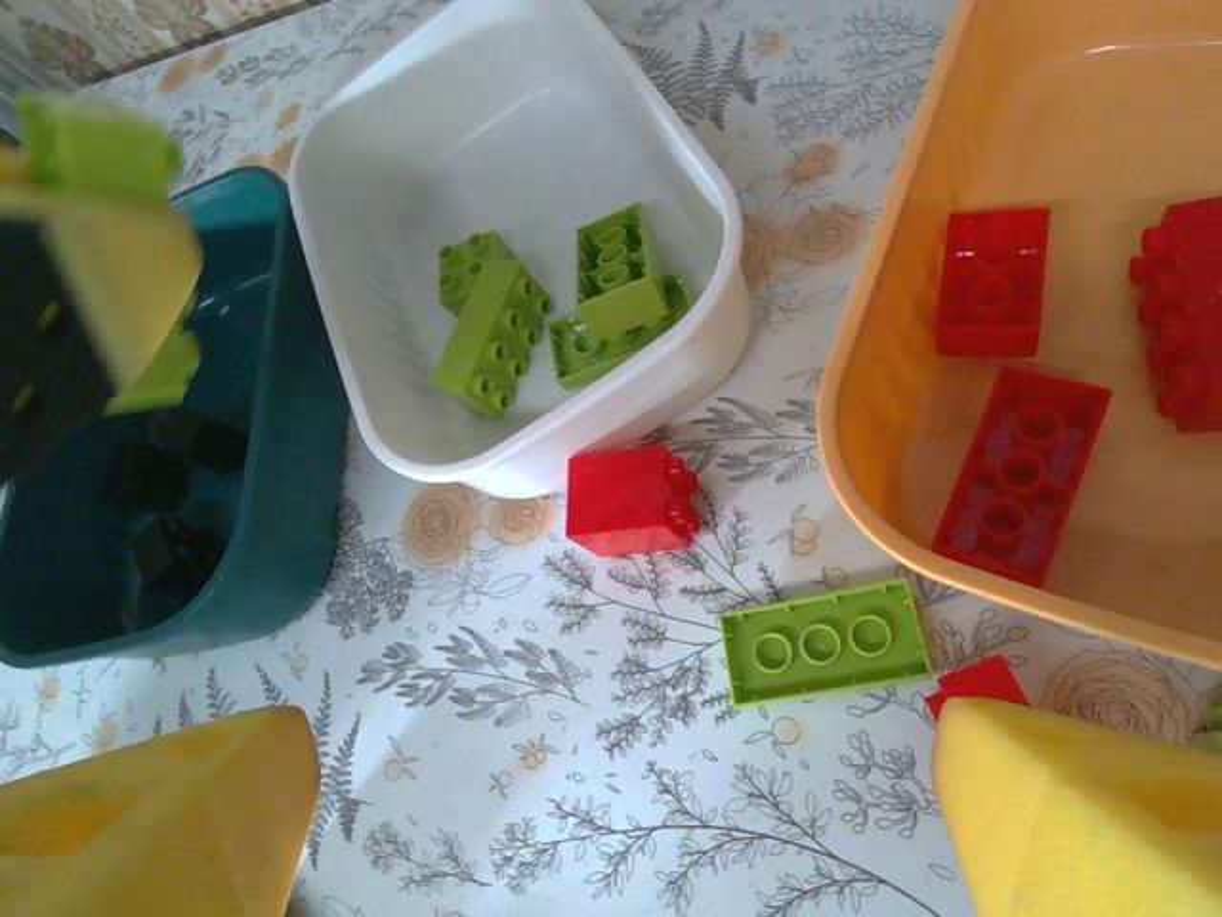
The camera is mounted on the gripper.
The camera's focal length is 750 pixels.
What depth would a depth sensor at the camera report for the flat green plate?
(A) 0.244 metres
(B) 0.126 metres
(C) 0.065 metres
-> (A)
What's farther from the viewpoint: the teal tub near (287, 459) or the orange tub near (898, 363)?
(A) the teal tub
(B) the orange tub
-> (A)
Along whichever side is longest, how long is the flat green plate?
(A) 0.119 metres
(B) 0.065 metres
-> (B)
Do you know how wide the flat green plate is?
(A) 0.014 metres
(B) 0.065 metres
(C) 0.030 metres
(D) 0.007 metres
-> (C)
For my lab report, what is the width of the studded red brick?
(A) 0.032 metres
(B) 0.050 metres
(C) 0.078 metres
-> (B)
